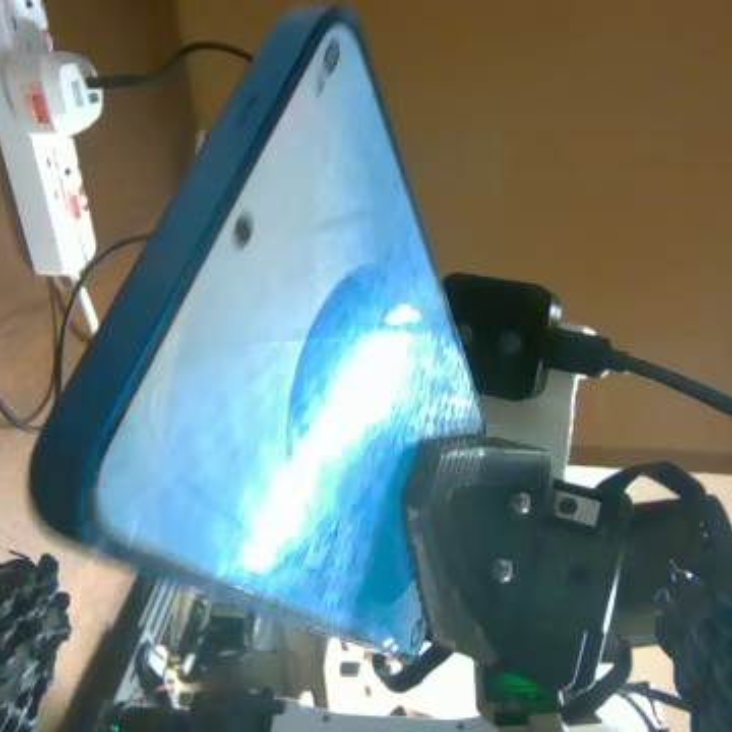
**Question:** To point the jaws dead-on at the phone, how much should they move horizontally and vertically in the gripper's frame?
A. left by 0.013 m; up by 0.033 m B. left by 0.013 m; down by 0.033 m
**Answer:** A.

**Question:** Distance from the jaw tips to the phone along the approach axis?
**Answer:** 0.005 m.

